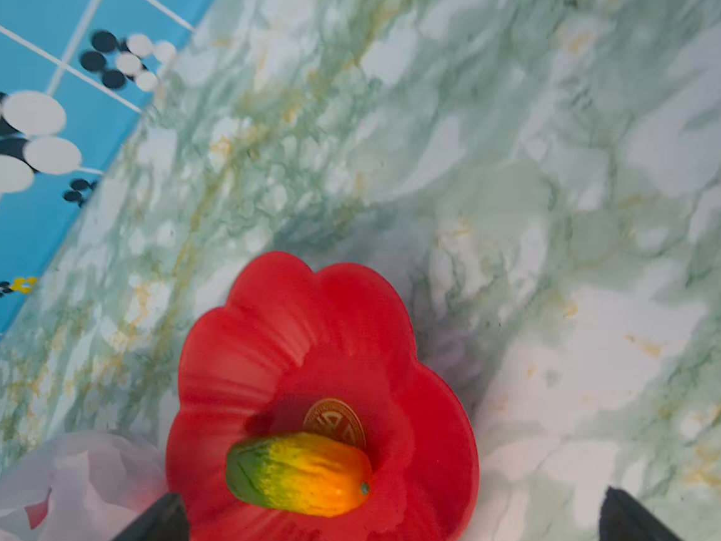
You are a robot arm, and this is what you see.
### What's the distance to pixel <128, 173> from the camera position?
Estimated at 51.4 cm.

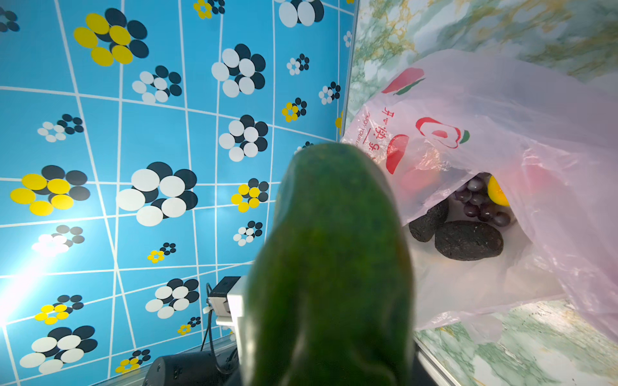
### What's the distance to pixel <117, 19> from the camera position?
Estimated at 37.7 cm.

